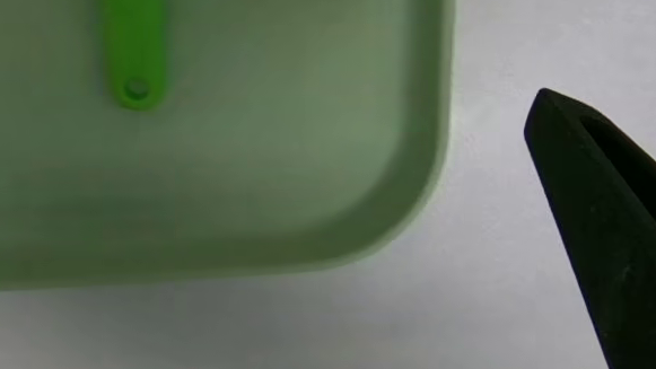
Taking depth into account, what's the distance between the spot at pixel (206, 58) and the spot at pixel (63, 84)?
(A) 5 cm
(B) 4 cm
(B)

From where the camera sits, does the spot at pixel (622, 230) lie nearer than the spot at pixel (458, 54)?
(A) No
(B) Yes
(B)

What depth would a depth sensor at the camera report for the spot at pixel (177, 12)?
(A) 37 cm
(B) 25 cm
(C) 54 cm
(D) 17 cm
(D)

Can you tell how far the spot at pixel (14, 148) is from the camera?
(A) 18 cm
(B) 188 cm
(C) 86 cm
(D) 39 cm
(A)

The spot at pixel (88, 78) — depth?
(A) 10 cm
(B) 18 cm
(B)

